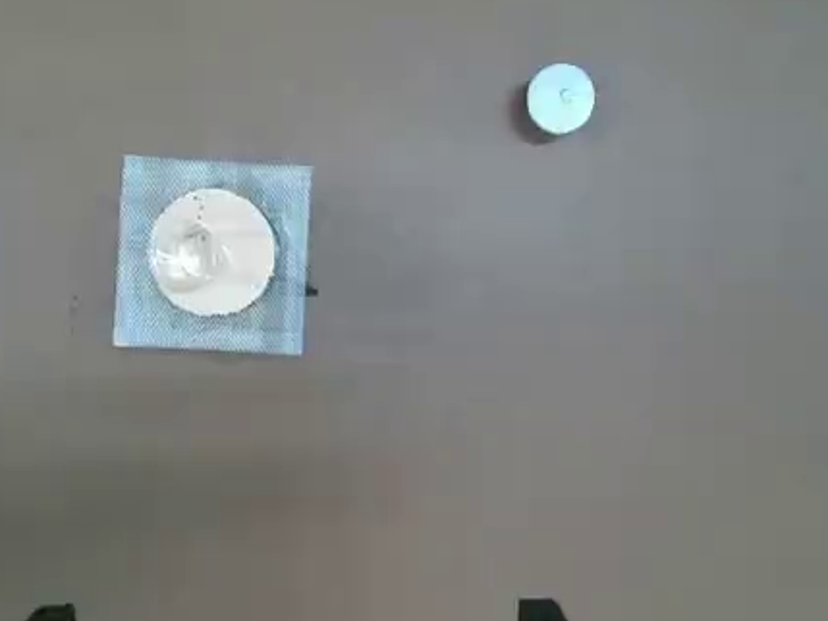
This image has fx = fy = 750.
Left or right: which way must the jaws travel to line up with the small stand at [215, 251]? left
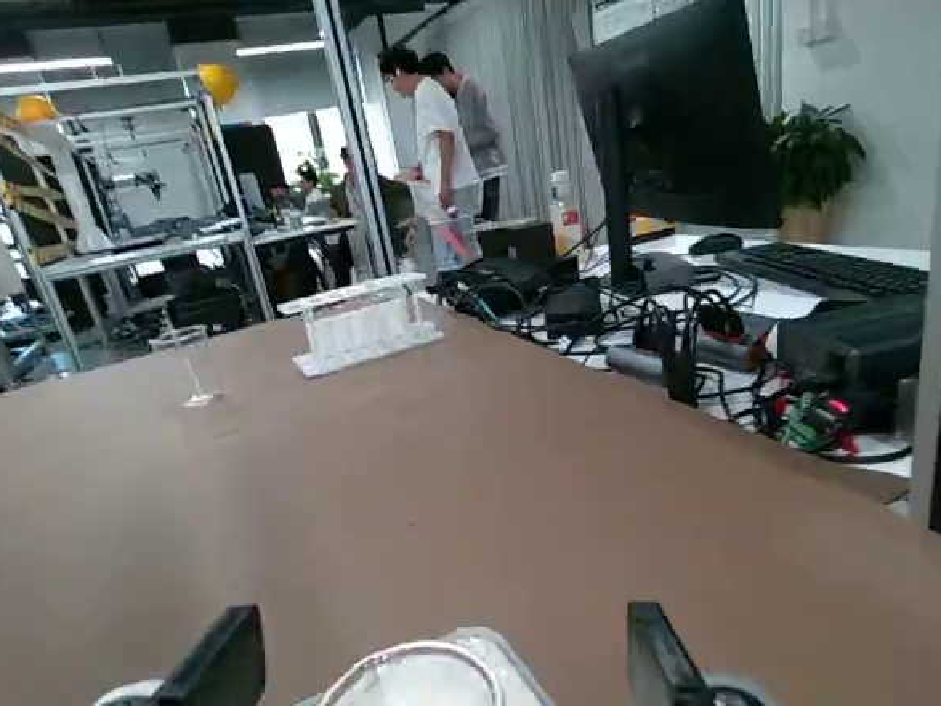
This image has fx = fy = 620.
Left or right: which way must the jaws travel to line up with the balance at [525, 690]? right
